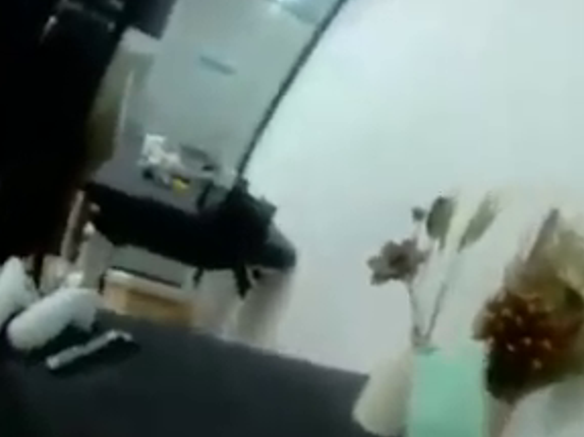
Between pixel column 190, row 139 and pixel column 344, row 27, the one closer to the camera is pixel column 344, row 27.
Between pixel column 464, row 45 and pixel column 127, row 74, the lens is nearest to pixel column 464, row 45.
Taking depth into account, pixel column 190, row 139 and pixel column 530, row 342 are 2.2 m apart.
The distance from the camera to pixel column 530, row 342 is 0.3 m.
The straight-line distance between pixel column 251, row 139 and pixel column 127, row 74 is 0.8 m.
The depth of pixel column 251, row 139 is 2.4 m.
Pixel column 261, row 131 appears at a camera distance of 2.4 m.
Going straight from pixel column 344, row 27 to pixel column 464, row 45 covers 1.1 m.
